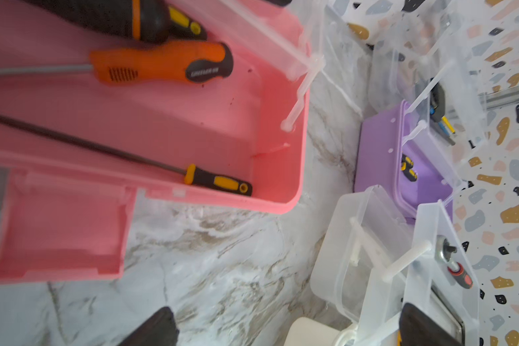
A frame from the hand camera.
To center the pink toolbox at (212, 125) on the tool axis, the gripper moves 7.0 centimeters to the left and 4.2 centimeters up.
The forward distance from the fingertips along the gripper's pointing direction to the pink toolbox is 15.0 centimeters.
